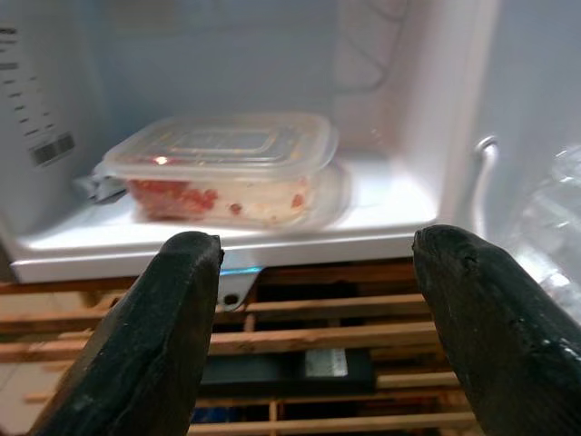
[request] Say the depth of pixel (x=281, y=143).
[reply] About 332 mm from the camera.
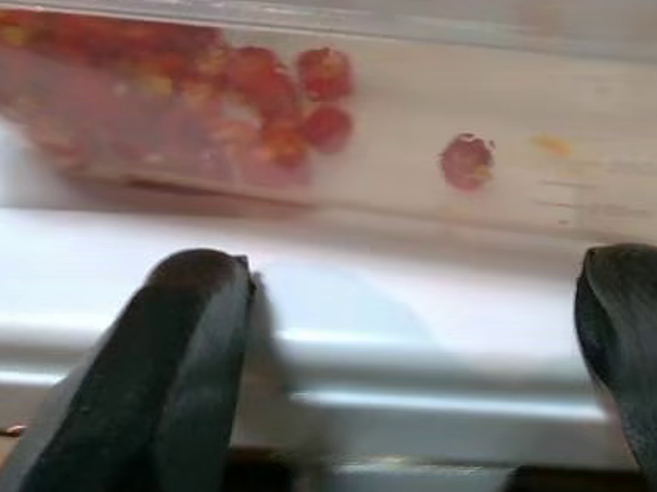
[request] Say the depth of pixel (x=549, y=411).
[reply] About 102 mm from the camera.
